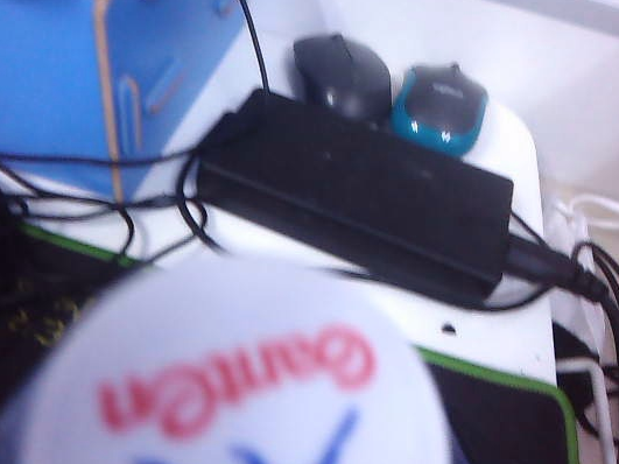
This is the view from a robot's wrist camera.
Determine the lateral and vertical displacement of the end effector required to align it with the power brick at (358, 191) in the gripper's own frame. Right: 1.7 in / down: 2.3 in.
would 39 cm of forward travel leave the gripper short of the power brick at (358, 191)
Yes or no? No.
